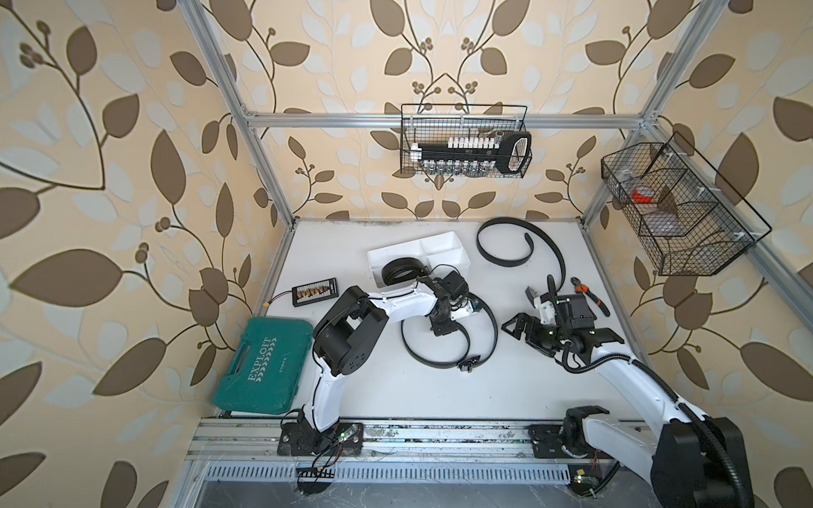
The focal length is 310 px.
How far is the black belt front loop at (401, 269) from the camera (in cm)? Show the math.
True size ≈ 13.8 cm
Opposite edges: (381, 276), (421, 262)
Size in pixels = √((421 - 381)² + (276 - 262)²) = 42 px
Distance from the camera = focal length × true size / size in pixels = 310 × 13.8 / 42 = 101.9 cm
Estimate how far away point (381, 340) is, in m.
0.545
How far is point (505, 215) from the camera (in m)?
1.247
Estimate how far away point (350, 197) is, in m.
1.185
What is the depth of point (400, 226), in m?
1.222
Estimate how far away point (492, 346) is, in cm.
89.9
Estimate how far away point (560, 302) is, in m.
0.706
